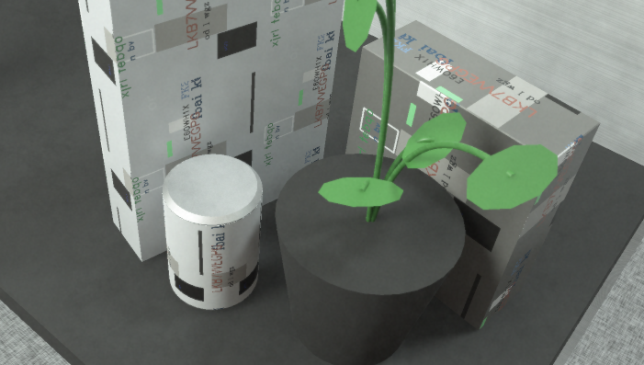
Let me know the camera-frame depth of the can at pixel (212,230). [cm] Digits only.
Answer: 49.8
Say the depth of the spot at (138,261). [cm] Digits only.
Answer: 59.7
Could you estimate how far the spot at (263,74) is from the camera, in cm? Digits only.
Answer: 54.9
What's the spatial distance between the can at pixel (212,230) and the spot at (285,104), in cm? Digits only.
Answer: 14.2
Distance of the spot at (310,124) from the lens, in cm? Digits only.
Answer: 62.6
